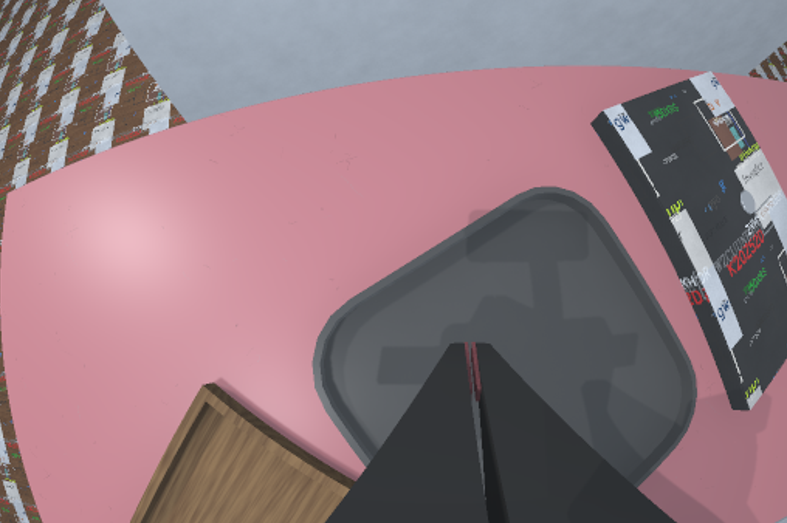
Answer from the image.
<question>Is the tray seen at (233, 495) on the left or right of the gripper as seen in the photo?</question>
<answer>left</answer>
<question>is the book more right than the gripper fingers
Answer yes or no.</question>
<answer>yes</answer>
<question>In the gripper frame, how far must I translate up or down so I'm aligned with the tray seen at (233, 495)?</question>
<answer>11.4 cm down</answer>
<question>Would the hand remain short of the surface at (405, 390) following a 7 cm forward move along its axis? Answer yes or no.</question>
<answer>no</answer>
